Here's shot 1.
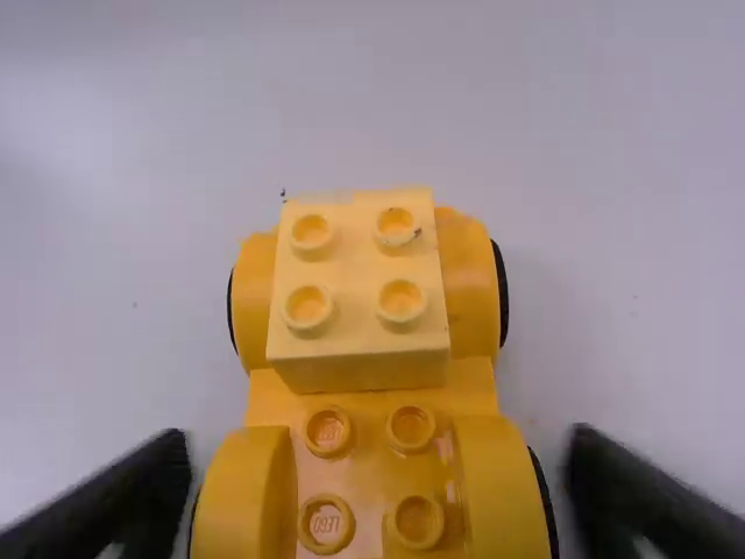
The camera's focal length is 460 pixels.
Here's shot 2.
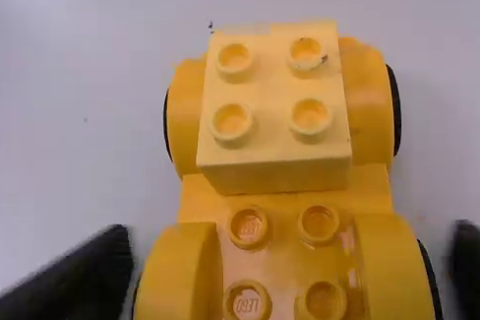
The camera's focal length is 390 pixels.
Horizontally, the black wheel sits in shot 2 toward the right.
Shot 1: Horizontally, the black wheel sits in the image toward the right.
